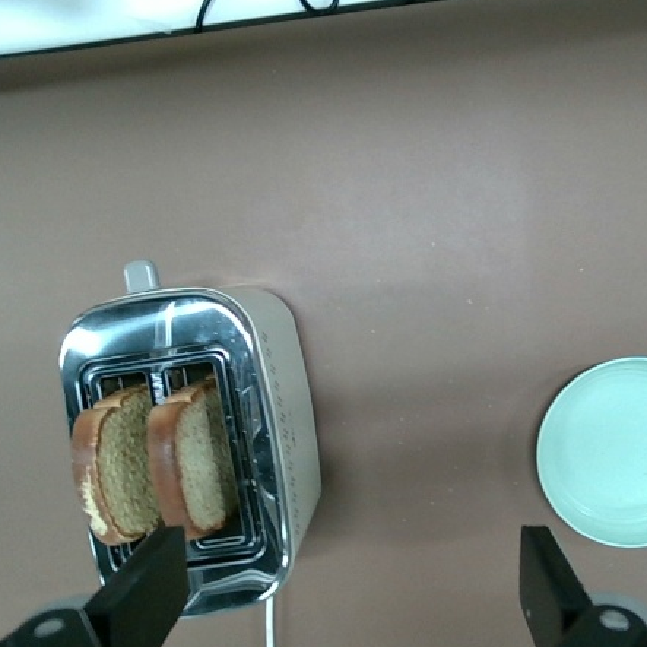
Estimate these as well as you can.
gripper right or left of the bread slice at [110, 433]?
Right.
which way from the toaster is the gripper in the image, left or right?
Right.
